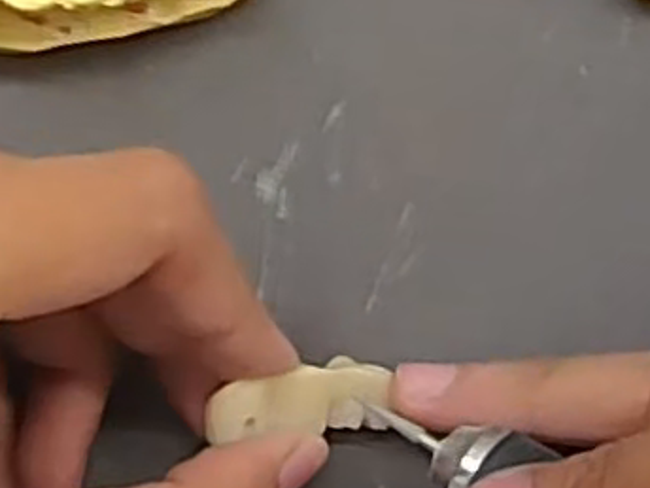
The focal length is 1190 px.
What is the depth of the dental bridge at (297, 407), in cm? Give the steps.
Endpoints: (203, 416), (391, 387)
Actual span ≈ 3.1 cm
Span in pixels = √((391 - 203)² + (416 - 387)²) = 190 px
Distance = focal length · actual span / span in pixels = 1190 · 3.1 / 190 = 19.4 cm
